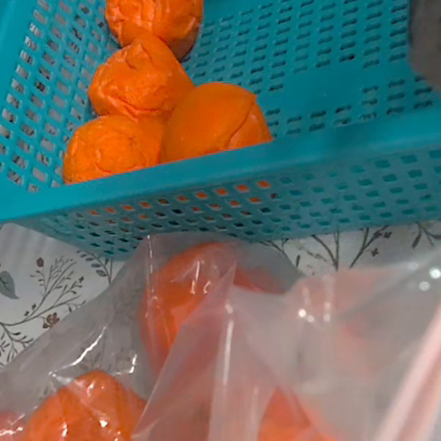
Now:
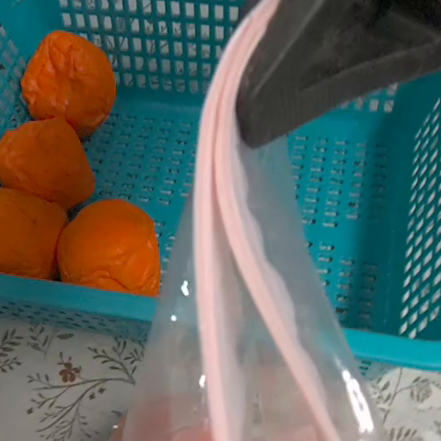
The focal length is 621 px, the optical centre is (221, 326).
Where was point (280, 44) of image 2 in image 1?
moved
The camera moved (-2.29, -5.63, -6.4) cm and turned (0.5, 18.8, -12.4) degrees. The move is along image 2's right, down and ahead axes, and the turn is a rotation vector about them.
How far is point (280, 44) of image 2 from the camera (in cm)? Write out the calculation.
In image 1: it moved, so can't triangulate
Depth by eye ≈ 12.2 cm
